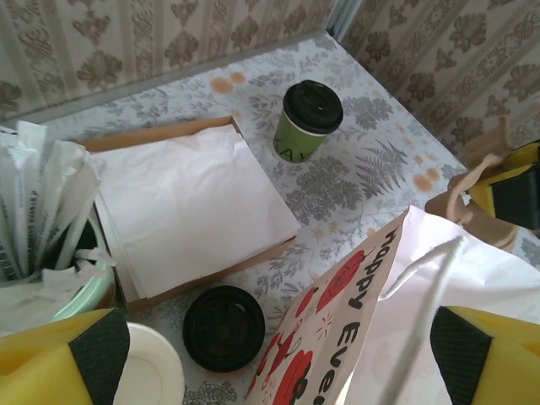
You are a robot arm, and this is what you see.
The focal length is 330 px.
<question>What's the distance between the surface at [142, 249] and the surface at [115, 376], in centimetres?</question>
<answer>About 29.4 centimetres.</answer>
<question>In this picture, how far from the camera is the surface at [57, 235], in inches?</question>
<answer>Its depth is about 10.1 inches.</answer>
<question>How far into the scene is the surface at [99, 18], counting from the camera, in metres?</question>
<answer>That's 0.429 metres.</answer>
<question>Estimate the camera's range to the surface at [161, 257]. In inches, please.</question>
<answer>Its depth is about 14.4 inches.</answer>
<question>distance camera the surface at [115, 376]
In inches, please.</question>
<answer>Approximately 3.5 inches.</answer>
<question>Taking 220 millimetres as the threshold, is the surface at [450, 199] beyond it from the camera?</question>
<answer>Yes</answer>
